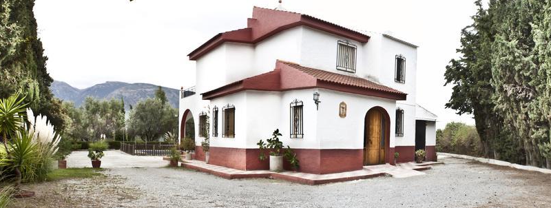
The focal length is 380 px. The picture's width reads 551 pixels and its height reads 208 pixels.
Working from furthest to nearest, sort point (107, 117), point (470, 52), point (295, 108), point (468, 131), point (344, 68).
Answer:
1. point (107, 117)
2. point (468, 131)
3. point (470, 52)
4. point (344, 68)
5. point (295, 108)

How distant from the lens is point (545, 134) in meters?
14.0

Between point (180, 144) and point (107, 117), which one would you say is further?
point (107, 117)

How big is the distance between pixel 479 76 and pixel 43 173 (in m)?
18.7

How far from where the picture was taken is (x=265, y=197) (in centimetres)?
895

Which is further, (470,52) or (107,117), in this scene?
(107,117)

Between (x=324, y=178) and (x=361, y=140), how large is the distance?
2.82 metres

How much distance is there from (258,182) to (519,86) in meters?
12.0

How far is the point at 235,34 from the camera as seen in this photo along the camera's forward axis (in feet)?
58.2

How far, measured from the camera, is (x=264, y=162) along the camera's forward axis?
1410cm

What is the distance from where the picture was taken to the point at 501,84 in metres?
16.3

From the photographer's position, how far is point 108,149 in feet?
126

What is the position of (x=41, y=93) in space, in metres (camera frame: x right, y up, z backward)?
(-12.03, 0.54, -20.60)

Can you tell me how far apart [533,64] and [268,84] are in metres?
10.3

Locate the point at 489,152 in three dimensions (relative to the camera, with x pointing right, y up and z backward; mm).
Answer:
(11228, -2547, -19263)

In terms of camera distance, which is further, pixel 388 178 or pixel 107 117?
pixel 107 117

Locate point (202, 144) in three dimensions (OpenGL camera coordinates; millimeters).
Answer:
(-3367, -1868, -17911)

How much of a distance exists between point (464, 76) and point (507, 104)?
14.7 feet

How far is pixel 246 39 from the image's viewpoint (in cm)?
1779

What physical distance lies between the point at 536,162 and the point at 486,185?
6.52 meters

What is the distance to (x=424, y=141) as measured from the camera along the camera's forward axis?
2004 centimetres

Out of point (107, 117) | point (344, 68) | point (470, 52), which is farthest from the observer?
point (107, 117)

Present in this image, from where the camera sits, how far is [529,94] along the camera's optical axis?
14.9m
